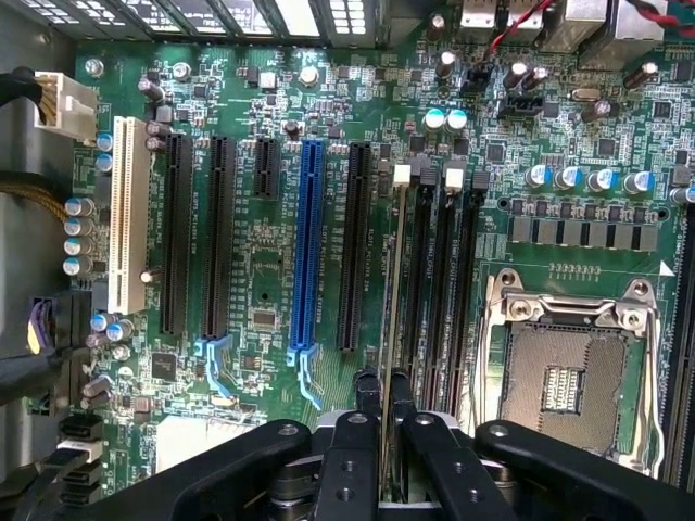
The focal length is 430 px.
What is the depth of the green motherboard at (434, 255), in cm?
18.9
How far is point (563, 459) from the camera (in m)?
0.09
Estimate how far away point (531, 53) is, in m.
0.18
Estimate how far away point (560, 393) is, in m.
0.19
